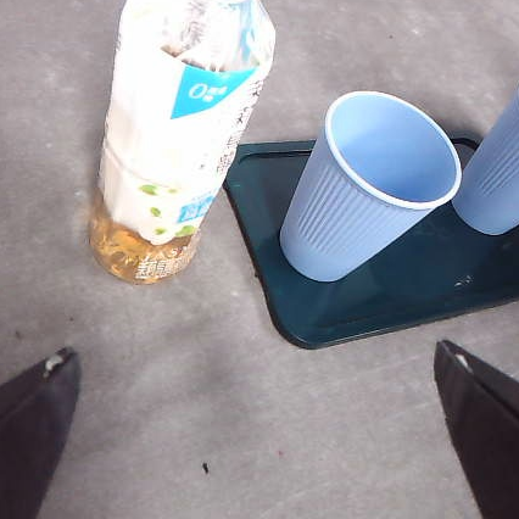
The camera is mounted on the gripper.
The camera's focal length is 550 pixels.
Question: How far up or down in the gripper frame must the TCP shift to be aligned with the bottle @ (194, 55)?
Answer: 2.3 inches up

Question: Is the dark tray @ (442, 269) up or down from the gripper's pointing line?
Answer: down

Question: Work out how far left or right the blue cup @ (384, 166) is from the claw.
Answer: 3.1 inches to the right

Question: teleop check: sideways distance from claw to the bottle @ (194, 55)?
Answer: 1.0 inches to the left

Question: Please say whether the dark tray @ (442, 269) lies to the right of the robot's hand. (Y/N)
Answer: Y

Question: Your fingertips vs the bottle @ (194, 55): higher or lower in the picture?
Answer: lower

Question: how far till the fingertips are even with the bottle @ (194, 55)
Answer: 4.2 inches

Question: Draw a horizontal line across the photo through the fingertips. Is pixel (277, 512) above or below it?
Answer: below

